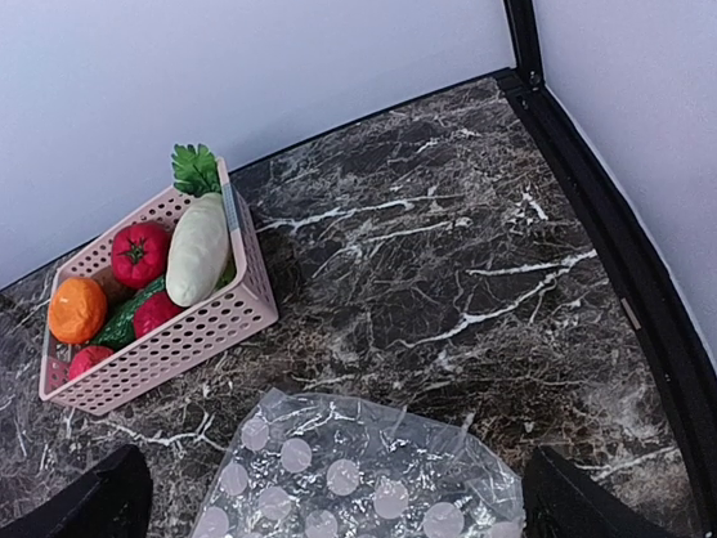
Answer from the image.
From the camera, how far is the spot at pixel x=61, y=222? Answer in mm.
677 mm
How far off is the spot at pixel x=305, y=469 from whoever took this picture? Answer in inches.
11.6 in
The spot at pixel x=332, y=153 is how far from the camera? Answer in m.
0.545 m
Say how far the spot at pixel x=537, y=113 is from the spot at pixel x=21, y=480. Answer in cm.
82.7 cm
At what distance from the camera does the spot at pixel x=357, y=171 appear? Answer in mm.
509 mm
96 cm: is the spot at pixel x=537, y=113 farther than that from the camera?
No
